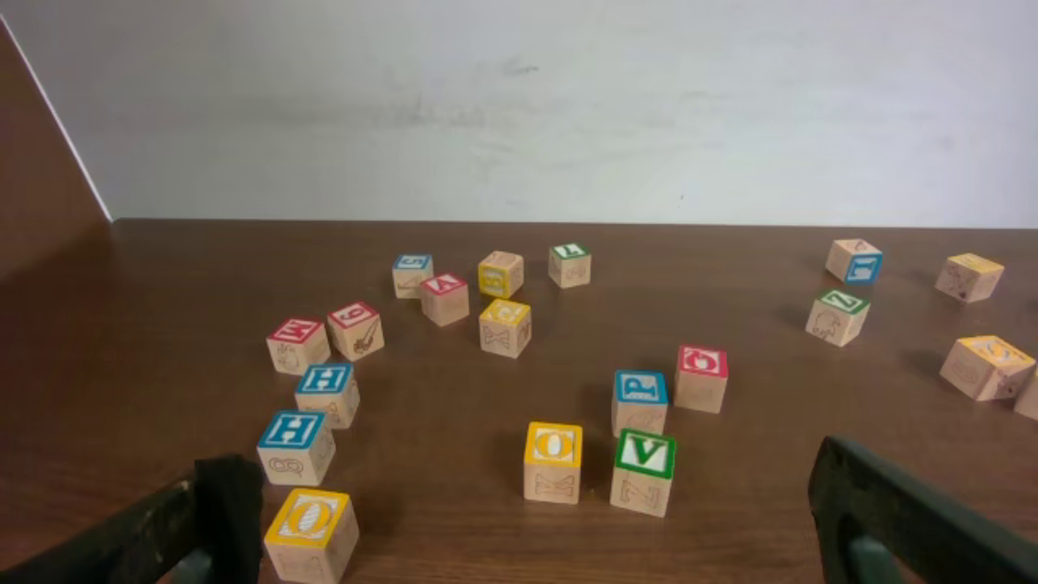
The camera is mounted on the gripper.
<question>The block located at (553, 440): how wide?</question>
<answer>2.9 centimetres.</answer>
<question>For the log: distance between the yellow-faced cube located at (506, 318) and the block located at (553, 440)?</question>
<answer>12.5 centimetres.</answer>
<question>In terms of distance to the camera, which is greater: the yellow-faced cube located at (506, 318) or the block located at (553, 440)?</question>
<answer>The yellow-faced cube.</answer>
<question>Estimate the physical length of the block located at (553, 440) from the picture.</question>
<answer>4.2 centimetres.</answer>
